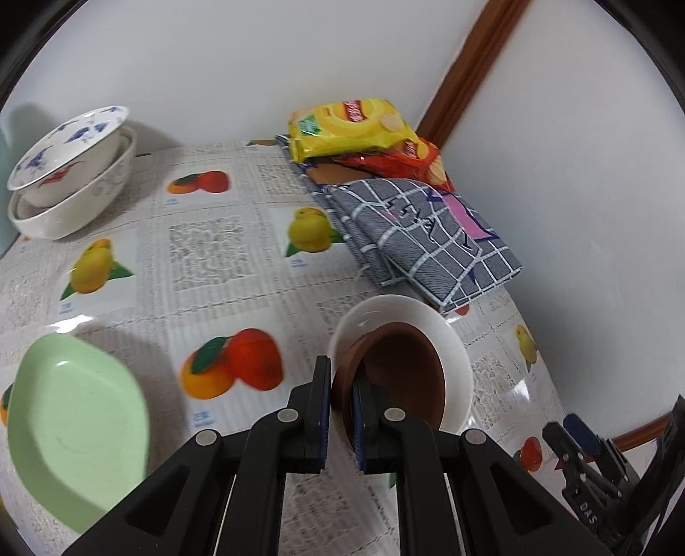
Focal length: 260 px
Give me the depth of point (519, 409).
It's 0.250 m away.

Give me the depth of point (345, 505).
It's 0.157 m away.

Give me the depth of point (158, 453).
It's 0.134 m away.

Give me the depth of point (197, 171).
It's 0.290 m away.

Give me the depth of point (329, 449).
It's 0.180 m away.

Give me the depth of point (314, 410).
It's 0.077 m away.

